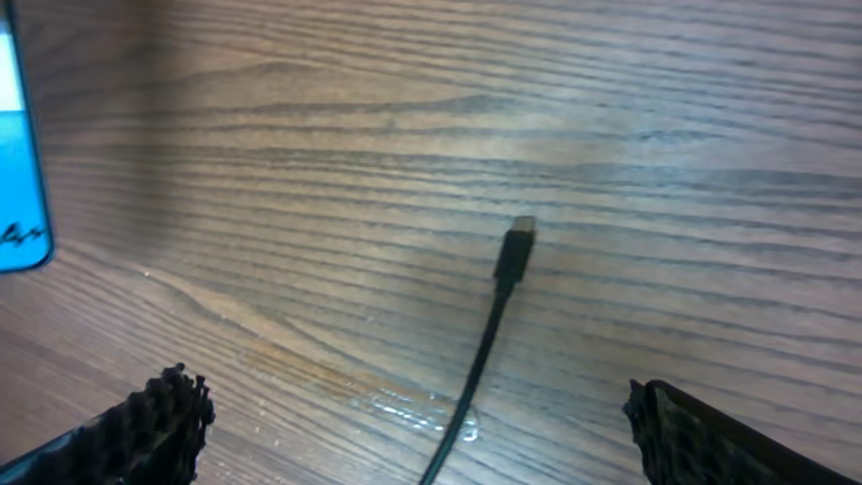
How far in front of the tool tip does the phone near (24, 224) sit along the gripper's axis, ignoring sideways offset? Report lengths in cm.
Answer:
Roughly 6.9 centimeters
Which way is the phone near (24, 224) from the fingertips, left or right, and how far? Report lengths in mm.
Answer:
143 millimeters left
